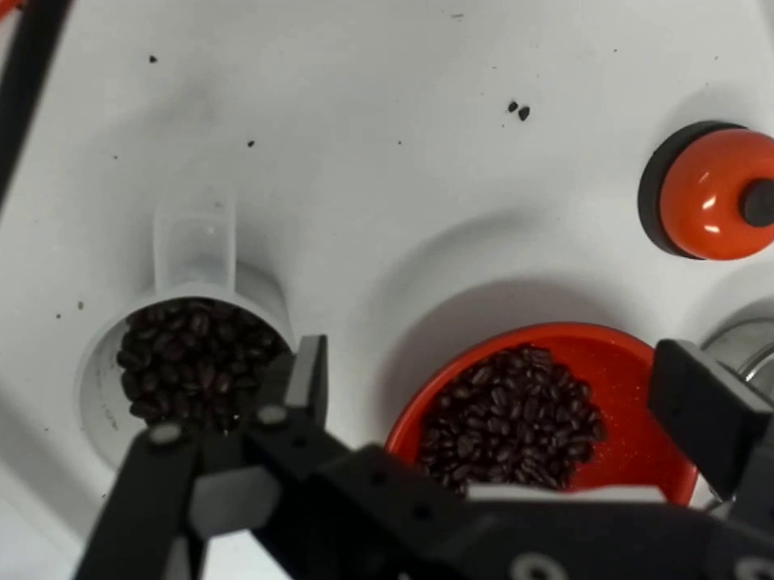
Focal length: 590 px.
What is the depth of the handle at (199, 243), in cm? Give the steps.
Physical span: about 3.8 cm
Edge pixels: (153, 243), (235, 243)
Span in the image = 235 - 153 = 82 px
Distance from the camera = focal length * physical span / span in the image = 590 * 3.8 / 82 = 27.3 cm
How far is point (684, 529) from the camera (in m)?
0.09
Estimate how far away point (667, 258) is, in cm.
32.2
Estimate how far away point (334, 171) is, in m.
0.28
